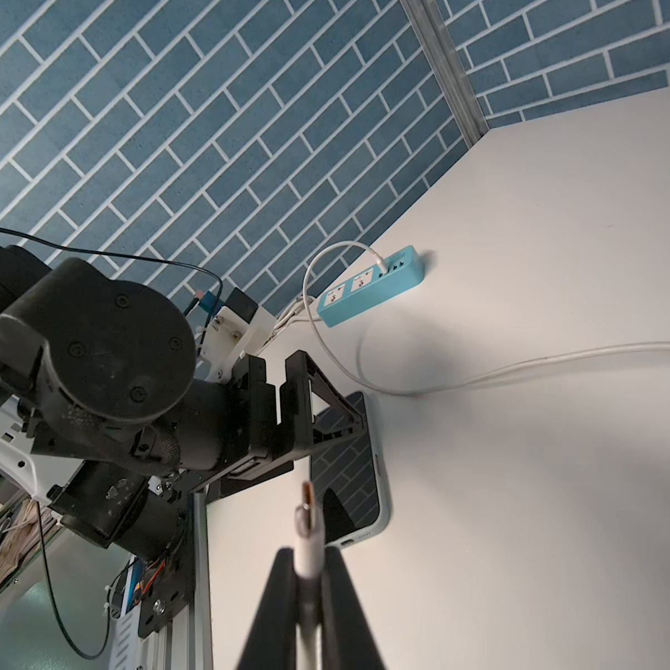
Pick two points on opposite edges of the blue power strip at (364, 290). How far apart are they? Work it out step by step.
Physical size ~ 15.8 cm
Edge pixels: (319, 314), (421, 260)
Size in pixels = sqrt((421 - 319)**2 + (314 - 260)**2) = 115 px
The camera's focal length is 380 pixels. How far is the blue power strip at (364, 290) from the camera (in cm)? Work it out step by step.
Depth = focal length * physical size / size in pixels = 380 * 15.8 / 115 = 52.2 cm
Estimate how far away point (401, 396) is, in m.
0.368
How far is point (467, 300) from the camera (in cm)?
40.0
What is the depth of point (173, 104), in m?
0.575
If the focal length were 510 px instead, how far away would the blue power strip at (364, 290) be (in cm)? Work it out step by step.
Depth = focal length * physical size / size in pixels = 510 * 15.8 / 115 = 70.1 cm
